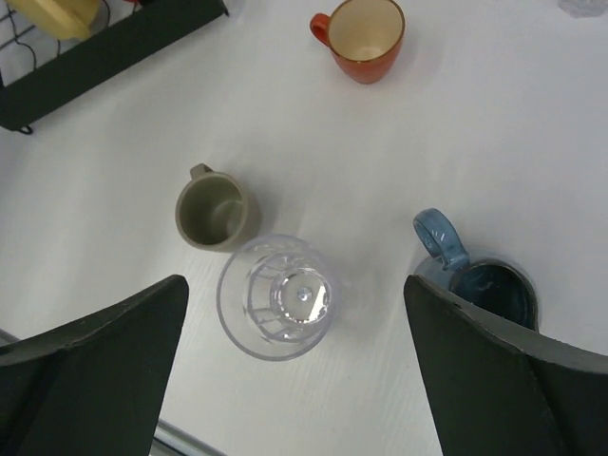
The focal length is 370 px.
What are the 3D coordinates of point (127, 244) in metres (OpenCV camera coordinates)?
(-0.182, 0.014, 0.383)

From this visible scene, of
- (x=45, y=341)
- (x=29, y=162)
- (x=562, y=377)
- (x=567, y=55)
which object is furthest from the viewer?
(x=29, y=162)

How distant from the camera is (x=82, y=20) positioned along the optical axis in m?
0.393

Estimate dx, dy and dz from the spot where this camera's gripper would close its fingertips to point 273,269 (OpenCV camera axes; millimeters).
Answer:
(-24, 15, 190)

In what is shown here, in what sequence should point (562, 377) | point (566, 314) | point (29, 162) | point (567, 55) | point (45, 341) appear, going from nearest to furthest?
point (562, 377) → point (45, 341) → point (566, 314) → point (567, 55) → point (29, 162)

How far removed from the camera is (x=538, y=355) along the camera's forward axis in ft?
0.241

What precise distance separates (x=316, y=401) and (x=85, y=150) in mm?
363

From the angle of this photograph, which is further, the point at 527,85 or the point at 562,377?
the point at 527,85

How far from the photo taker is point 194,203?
333mm

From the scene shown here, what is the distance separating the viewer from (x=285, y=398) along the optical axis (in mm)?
321

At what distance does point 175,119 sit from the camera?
1.301ft

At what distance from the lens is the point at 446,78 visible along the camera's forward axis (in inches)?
13.32

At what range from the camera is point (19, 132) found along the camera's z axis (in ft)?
1.456

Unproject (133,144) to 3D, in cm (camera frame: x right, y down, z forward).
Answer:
(-18.6, -9.4, 40.3)

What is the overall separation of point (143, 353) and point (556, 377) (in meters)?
0.100

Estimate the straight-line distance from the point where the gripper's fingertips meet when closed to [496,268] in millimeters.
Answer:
149

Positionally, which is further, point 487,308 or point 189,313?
point 189,313

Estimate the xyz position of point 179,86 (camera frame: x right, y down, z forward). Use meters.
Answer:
(-0.136, -0.157, 0.403)

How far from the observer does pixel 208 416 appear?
33.3 centimetres

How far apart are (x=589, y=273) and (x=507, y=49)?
0.670ft

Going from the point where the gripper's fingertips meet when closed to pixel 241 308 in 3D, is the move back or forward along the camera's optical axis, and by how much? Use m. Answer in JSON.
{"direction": "forward", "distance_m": 0.133}

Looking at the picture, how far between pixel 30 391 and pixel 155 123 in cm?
38.6

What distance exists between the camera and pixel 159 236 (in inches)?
14.81

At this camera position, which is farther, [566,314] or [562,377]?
[566,314]

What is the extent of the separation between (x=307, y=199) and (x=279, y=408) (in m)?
0.186

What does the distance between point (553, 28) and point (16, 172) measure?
0.581m

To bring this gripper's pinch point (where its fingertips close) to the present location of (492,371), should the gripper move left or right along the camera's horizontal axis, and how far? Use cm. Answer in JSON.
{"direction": "right", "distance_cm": 4.6}
